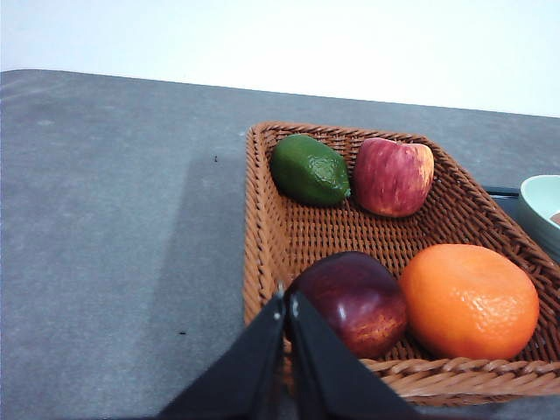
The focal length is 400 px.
Q1. Is pixel (45,89) more remote from the camera than the basket at (289,236)?
A) Yes
B) No
A1. A)

Q2. Next, the distance between pixel (422,382) and pixel (197,359).
A) 13 centimetres
B) 23 centimetres
A2. A)

Q3. Would you say pixel (422,382) is behind pixel (362,245), depth-wise, from the camera's view?
A) No
B) Yes
A3. A)

Q4. Which sits further from the lens, pixel (158,184) or pixel (197,359)?
A) pixel (197,359)
B) pixel (158,184)
A4. B)

Q5. the depth at pixel (18,354)?
A) 23 centimetres
B) 13 centimetres
C) 41 centimetres
A5. A)

Q6. Could you check if pixel (65,206) is closer to the camera than 18 centimetres?
A) Yes
B) No
A6. B)

